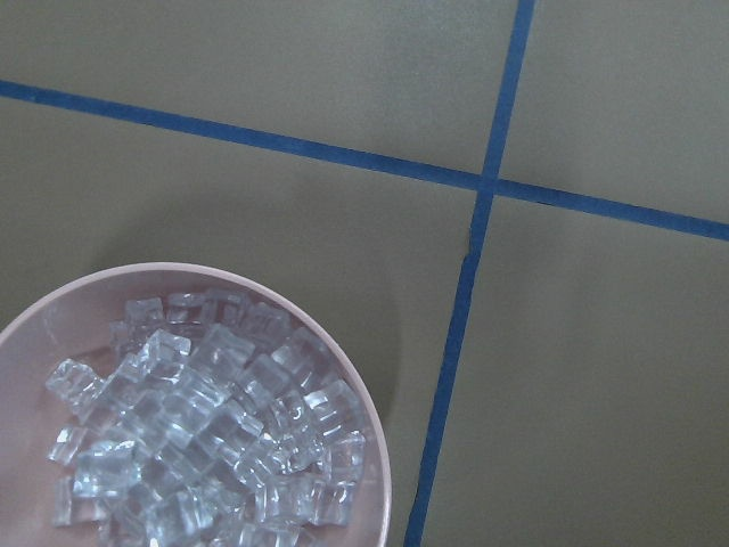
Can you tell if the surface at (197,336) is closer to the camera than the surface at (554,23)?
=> Yes.
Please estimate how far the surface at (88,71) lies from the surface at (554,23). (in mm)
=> 291
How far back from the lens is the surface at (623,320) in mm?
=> 325
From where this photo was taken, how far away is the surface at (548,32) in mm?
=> 323
